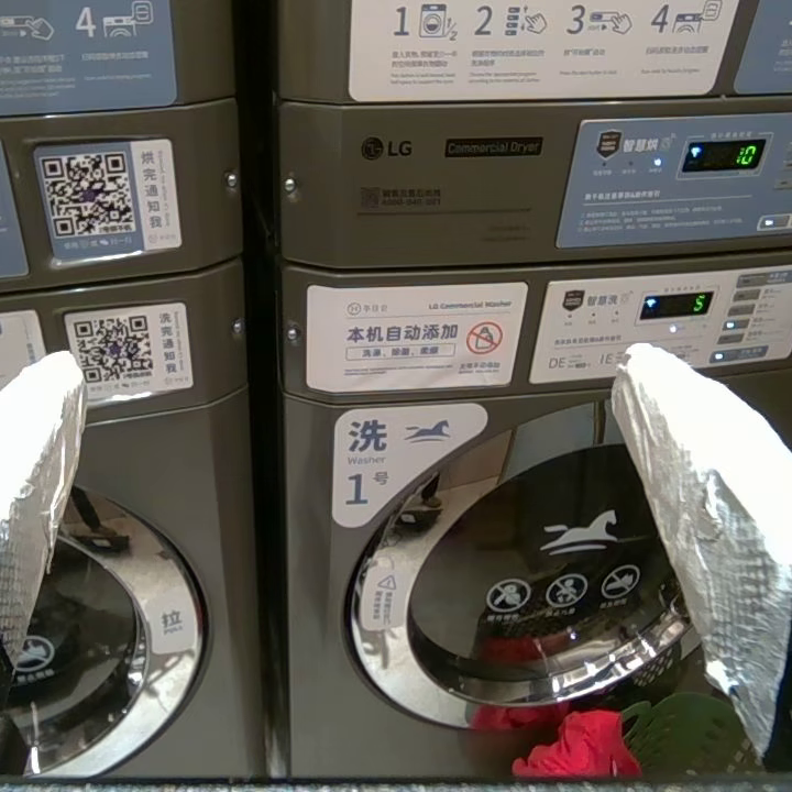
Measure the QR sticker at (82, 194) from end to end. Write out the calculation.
Real size: about 6.5 cm
Endpoints: (46, 198), (133, 190)
Size in the image = sqrt((133 - 46)^2 + (198 - 190)^2) = 87 px
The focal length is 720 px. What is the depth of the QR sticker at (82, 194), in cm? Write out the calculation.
Distance from the camera = focal length * real size / size in the image = 720 * 6.5 / 87 = 53.8 cm
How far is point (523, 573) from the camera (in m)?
0.843
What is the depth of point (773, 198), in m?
0.606
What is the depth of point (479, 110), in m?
0.530
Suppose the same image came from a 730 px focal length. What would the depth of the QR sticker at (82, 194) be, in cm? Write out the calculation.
Distance from the camera = focal length * real size / size in the image = 730 * 6.5 / 87 = 54.5 cm
